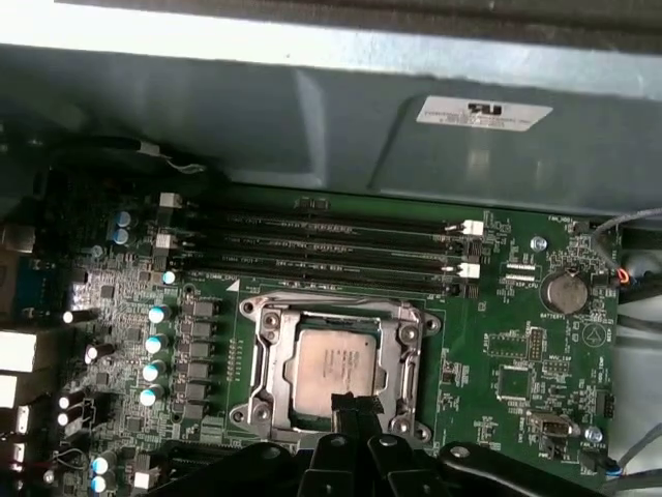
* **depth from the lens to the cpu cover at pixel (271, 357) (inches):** 8
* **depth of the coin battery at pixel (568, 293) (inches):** 8
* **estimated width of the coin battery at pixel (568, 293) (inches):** 1
